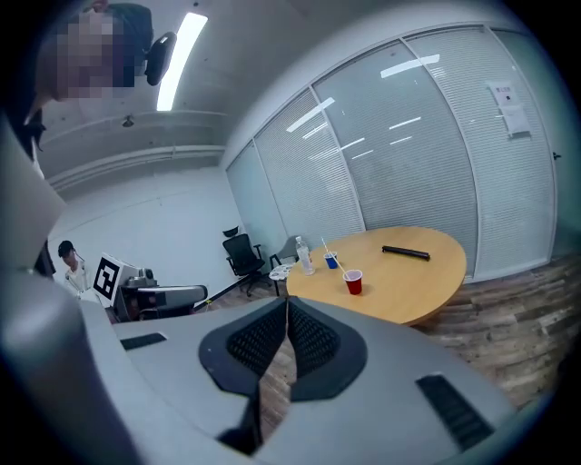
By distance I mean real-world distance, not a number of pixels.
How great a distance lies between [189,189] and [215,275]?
5.797 feet

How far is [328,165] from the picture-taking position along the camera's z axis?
4.353 feet

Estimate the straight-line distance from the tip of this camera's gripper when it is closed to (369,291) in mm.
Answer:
501

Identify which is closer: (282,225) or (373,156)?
(373,156)

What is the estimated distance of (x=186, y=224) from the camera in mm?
2188

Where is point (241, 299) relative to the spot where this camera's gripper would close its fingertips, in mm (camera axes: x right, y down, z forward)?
(-816, 1116, 2013)

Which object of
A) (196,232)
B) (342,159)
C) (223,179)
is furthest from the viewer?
(223,179)

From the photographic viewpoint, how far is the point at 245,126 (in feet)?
6.132

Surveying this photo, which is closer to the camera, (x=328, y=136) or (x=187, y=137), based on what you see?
(x=328, y=136)

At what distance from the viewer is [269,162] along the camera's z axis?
1.814 metres

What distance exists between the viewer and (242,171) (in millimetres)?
2267

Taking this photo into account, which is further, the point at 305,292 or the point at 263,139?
the point at 263,139

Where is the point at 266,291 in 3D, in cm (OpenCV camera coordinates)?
(-38.9, 100.2, 210.6)

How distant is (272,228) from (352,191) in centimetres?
136.9

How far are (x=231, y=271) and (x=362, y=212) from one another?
2.573 m

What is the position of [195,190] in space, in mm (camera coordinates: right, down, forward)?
(-1865, -797, 2330)

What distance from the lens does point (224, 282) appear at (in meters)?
2.509

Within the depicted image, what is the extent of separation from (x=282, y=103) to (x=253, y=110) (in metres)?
0.628

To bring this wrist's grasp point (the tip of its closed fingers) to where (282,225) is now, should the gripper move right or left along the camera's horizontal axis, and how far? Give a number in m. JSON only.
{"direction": "left", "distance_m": 0.107}

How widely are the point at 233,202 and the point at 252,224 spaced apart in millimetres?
748

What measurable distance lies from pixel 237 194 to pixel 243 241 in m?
0.946

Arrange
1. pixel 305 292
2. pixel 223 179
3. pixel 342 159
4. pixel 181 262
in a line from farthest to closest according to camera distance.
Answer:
pixel 223 179 → pixel 181 262 → pixel 342 159 → pixel 305 292

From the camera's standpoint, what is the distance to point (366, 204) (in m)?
1.212

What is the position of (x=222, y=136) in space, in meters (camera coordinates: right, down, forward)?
(-1.387, -1.936, 2.327)

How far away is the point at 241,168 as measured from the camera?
2.258m

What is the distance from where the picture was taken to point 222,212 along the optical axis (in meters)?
2.654

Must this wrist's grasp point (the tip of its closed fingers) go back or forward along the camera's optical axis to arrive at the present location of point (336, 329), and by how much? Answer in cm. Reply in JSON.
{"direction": "back", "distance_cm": 4.6}
